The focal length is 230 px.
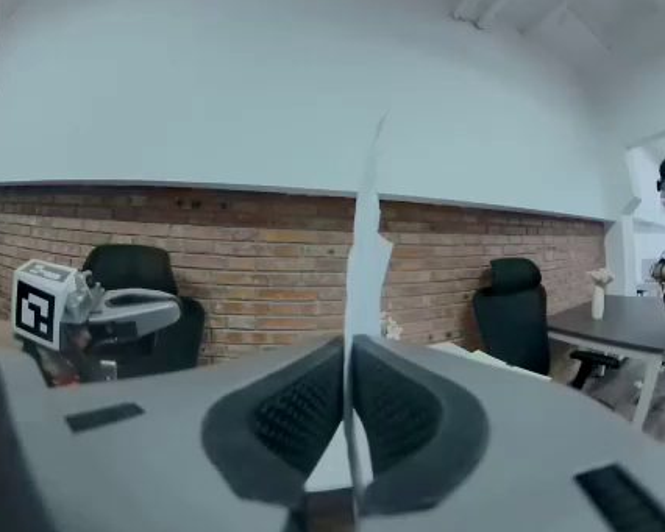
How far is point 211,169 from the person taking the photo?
771 millimetres

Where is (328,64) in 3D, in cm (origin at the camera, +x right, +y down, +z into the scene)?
(-3.2, -91.3, 83.3)

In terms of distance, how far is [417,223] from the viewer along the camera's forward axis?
1069 millimetres

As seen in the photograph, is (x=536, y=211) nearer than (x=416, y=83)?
No

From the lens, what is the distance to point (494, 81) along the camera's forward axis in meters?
1.01

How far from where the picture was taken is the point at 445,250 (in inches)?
43.25

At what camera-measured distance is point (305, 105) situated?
32.47 inches

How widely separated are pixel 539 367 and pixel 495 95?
63.21 inches

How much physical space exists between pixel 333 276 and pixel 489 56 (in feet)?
5.94

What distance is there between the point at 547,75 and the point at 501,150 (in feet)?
4.44

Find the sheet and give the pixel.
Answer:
(362, 230)

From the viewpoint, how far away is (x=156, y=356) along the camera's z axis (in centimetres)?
76.2

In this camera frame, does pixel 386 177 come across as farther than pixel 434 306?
No

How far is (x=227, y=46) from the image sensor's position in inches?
28.94

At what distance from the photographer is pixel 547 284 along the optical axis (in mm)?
1242

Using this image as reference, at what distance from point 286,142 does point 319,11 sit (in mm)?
862

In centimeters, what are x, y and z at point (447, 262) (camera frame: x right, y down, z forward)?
(56.9, -0.2, 110.1)
